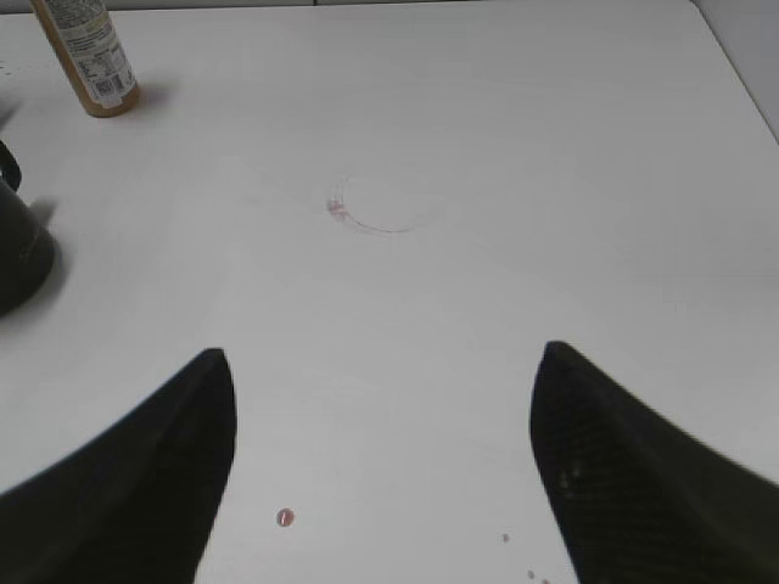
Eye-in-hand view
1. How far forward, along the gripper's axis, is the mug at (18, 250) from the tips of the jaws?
roughly 25.6 cm
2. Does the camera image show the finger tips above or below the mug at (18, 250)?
below
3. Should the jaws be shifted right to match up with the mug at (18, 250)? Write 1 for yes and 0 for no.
0
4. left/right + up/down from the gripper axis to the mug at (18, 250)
left 22.6 cm, then down 7.2 cm
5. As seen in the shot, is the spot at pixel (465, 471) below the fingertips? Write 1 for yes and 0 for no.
1
